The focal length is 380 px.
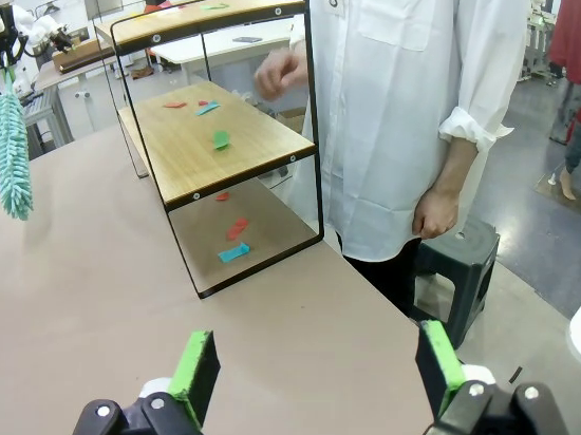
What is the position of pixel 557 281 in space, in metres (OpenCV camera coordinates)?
(1.205, 0.285, 1.412)

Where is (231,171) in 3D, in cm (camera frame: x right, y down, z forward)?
(-6.9, -5.4, 44.4)

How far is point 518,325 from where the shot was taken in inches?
50.22

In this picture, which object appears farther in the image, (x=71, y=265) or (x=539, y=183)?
(x=539, y=183)

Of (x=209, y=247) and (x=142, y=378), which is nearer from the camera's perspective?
(x=142, y=378)

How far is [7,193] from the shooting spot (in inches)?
22.21

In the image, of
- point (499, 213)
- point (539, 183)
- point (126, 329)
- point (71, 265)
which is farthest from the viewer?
point (539, 183)

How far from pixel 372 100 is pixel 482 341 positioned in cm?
110.2

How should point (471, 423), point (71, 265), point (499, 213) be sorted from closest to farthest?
point (471, 423)
point (71, 265)
point (499, 213)

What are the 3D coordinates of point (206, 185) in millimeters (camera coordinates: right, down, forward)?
(-96, -37, 427)

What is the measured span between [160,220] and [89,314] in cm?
22.2

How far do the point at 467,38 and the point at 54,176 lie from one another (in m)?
0.957

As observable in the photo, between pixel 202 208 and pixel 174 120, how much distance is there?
0.166 m

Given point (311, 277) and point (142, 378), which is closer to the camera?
point (142, 378)

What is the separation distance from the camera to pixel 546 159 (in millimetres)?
2235

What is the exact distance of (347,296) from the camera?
485 mm

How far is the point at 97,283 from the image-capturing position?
0.542 m

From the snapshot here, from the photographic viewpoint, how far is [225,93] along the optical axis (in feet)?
2.203

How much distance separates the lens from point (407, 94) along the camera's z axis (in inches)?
21.50

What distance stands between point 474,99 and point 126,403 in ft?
2.036

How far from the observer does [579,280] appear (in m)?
1.388

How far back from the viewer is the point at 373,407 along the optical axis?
0.359 meters

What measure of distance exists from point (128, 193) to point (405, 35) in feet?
1.962
